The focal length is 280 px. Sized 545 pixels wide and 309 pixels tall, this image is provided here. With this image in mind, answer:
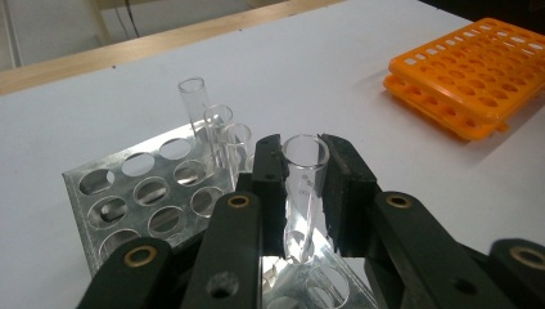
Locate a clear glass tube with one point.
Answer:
(305, 193)

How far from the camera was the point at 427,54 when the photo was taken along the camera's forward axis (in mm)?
332

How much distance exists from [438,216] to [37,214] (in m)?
0.33

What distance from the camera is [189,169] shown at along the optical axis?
0.552 ft

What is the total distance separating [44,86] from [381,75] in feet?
1.41

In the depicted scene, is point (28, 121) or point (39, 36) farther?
point (39, 36)

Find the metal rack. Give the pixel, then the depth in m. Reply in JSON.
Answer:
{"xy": [138, 193], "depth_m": 0.156}

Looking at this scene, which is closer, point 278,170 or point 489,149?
point 278,170

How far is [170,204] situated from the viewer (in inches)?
6.00

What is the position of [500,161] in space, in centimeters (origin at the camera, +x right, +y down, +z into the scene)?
(23.6, 0.7, 28.6)

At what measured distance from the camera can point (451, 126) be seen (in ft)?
0.96

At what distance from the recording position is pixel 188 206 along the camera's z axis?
152 millimetres

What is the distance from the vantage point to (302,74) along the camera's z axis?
378mm

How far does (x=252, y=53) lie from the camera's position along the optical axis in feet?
1.34

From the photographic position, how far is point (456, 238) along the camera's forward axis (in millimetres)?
226

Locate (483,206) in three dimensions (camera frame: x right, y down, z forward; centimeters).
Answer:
(19.0, 4.7, 24.9)

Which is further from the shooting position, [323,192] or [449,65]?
[449,65]

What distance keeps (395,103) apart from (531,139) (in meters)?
0.15

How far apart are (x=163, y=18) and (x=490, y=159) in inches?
83.77
